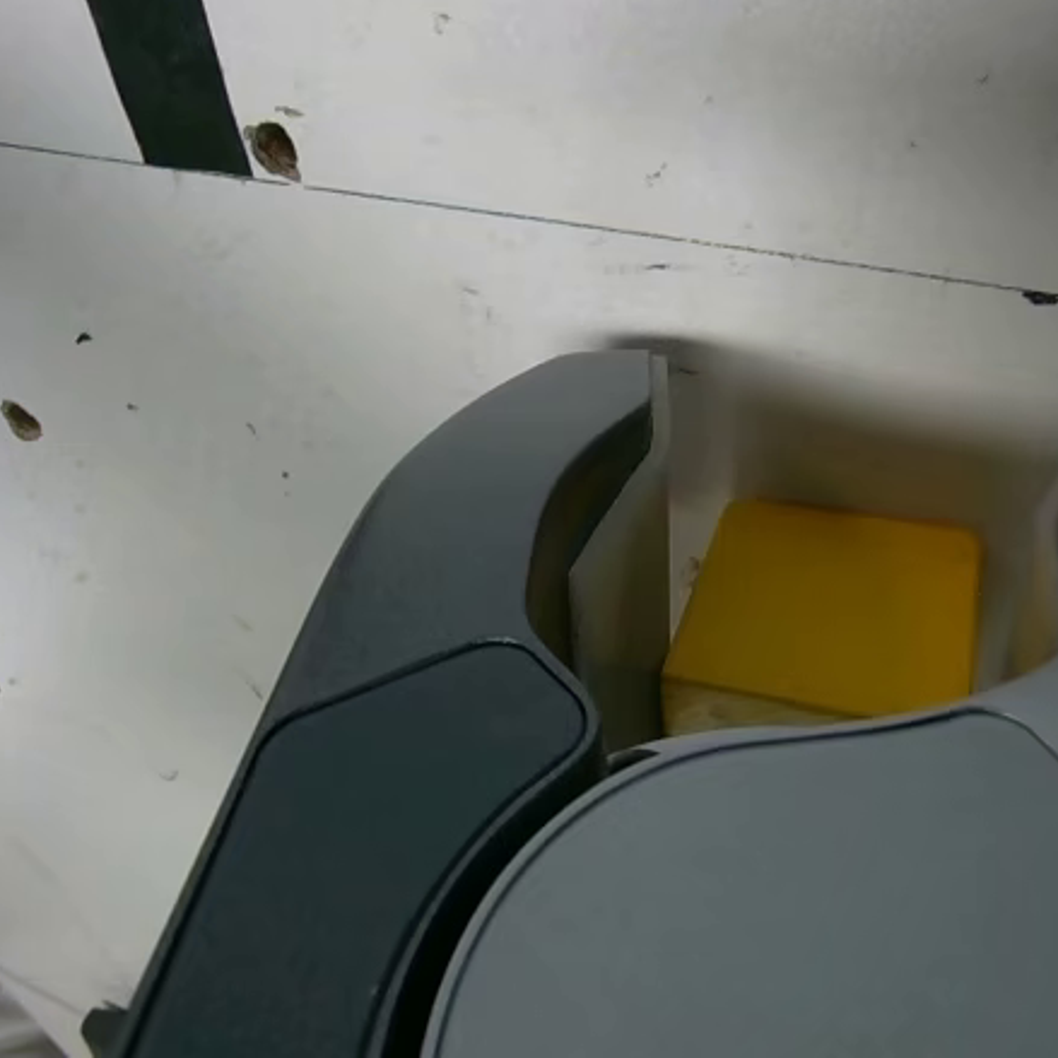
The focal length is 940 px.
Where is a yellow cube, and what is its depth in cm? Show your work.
Pixel: (827, 613)
Edge pixels: (683, 616), (979, 616)
Size in pixels = 979 - 683 = 296 px
Real size ~ 3.9 cm
Distance = focal length * real size / size in pixels = 940 * 3.9 / 296 = 12.4 cm
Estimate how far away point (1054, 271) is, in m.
0.11
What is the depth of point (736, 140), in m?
0.12
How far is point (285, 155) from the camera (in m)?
0.14
